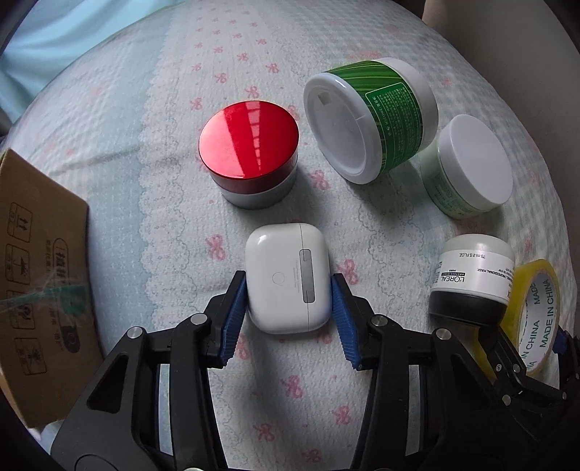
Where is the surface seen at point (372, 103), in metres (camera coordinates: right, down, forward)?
(0.035, -0.050, 0.080)

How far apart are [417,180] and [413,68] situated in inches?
2.99

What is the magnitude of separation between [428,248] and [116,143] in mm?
255

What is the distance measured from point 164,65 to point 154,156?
0.445ft

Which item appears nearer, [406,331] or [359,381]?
[406,331]

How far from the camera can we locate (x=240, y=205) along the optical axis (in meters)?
0.125

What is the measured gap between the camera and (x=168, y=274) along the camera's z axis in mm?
117

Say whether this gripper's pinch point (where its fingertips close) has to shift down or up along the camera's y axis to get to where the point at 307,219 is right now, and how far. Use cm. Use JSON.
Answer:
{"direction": "up", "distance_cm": 3.6}

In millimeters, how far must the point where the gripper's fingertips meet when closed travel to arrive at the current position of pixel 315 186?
58

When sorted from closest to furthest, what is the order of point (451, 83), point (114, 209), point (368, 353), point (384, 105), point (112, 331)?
point (368, 353), point (384, 105), point (112, 331), point (114, 209), point (451, 83)

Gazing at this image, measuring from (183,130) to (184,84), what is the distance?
6.1 centimetres

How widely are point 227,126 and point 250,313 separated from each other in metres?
0.095

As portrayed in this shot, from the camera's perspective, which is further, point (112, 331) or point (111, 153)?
point (111, 153)

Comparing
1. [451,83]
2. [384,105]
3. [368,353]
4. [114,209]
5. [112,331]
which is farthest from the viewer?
[451,83]

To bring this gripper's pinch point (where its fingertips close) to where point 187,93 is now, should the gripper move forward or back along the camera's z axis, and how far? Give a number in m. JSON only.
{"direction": "forward", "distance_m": 0.024}

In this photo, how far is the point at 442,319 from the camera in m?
0.108

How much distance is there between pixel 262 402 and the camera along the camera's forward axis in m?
0.095

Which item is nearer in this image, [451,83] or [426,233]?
[426,233]

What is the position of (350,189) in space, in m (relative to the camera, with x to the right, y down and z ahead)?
(0.037, -0.020, 0.132)

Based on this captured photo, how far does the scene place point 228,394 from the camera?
0.096 m

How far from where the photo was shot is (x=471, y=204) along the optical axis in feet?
0.336

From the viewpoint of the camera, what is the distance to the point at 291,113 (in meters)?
0.148

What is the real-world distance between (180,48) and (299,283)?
11.26 inches

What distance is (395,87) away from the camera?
0.269 feet

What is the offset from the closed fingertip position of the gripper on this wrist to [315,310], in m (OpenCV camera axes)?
(0.012, 0.006, -0.033)

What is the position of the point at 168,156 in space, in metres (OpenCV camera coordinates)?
(-0.088, -0.047, 0.138)

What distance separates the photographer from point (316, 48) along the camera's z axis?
17.4 cm
